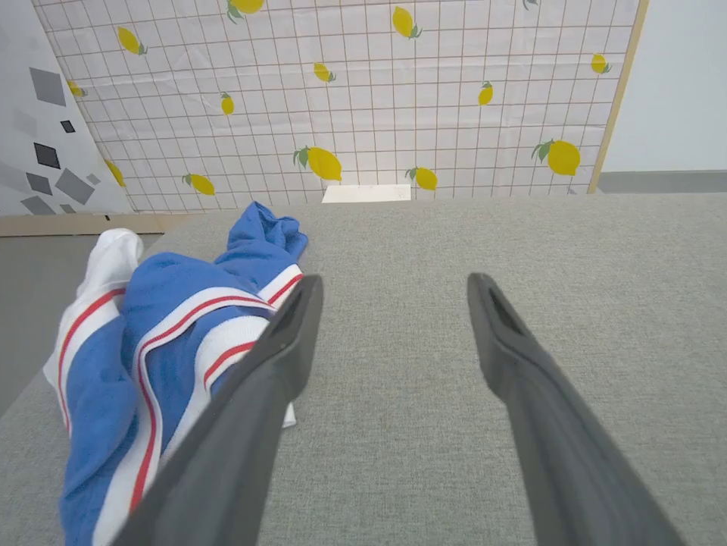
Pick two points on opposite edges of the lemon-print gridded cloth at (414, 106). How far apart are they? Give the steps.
Physical size: about 115.1 cm
Edges: (81, 106), (611, 106)
Apparent size = 611 - 81 = 530 px
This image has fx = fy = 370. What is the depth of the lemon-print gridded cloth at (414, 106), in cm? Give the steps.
Distance from the camera = focal length * physical size / apparent size = 370 * 115.1 / 530 = 80.4 cm
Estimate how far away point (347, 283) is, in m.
0.32
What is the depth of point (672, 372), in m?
0.23
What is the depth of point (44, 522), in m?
0.19
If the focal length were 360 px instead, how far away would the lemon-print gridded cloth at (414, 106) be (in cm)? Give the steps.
Distance from the camera = focal length * physical size / apparent size = 360 * 115.1 / 530 = 78.2 cm
